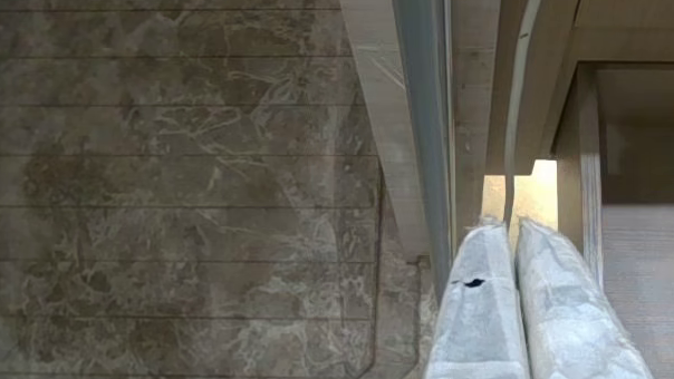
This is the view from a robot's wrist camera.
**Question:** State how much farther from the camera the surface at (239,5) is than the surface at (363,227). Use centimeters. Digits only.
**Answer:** 16.4

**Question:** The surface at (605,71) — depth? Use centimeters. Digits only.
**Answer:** 65.4

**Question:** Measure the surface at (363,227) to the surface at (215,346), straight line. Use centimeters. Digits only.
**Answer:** 25.7

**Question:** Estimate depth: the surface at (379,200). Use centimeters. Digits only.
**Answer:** 104.5

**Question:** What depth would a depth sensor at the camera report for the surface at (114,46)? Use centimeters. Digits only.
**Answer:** 120.6

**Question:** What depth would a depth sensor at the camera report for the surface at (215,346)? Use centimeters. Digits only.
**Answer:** 99.9

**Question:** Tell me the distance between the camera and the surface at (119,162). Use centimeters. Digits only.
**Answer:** 112.9

